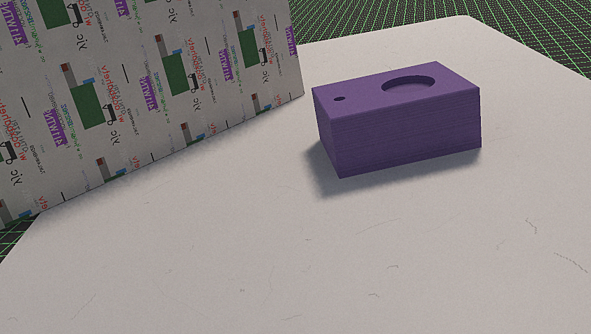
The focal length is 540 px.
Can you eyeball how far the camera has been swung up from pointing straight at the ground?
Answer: Approximately 65°.
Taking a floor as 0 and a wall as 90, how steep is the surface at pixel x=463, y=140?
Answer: Approximately 90°.
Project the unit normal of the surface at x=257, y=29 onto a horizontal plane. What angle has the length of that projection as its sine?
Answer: Approximately 90°.
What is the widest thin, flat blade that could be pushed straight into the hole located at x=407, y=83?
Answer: Approximately 2.5cm.
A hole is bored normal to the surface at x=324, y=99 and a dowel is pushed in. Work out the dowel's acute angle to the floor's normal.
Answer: Approximately 1°.
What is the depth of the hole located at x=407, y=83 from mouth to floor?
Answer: Approximately 0.4cm.
